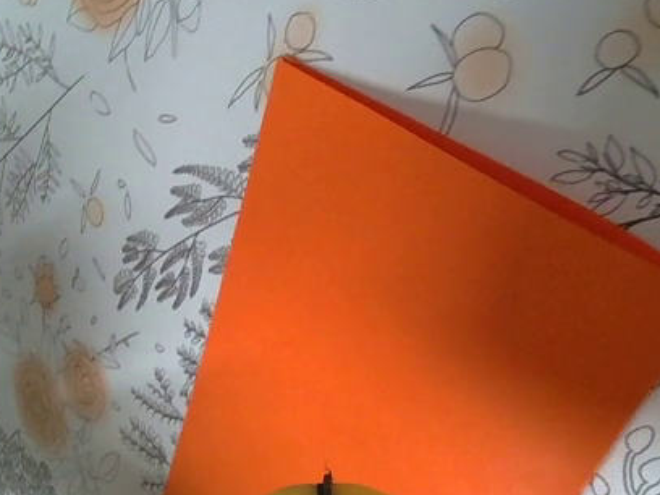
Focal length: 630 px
greater camera distance (pixel x=586, y=324, pixel x=28, y=41): pixel x=28, y=41
camera distance difference pixel x=300, y=295 vs pixel x=533, y=84: 2.0 cm
line length pixel x=533, y=84 to pixel x=28, y=41: 17.4 cm
pixel x=107, y=38-pixel x=594, y=325 closer to camera: pixel x=594, y=325
pixel x=520, y=481 distance from lens: 11.1 cm
range pixel x=520, y=481 to pixel x=107, y=38: 15.8 cm
Euclidean pixel x=300, y=295–pixel x=586, y=324: 5.5 cm
